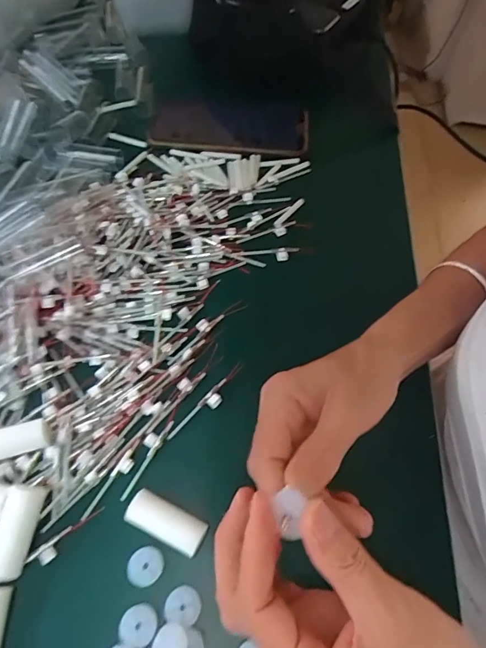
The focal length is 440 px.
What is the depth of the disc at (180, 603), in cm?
26.5
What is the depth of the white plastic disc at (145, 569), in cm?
27.6
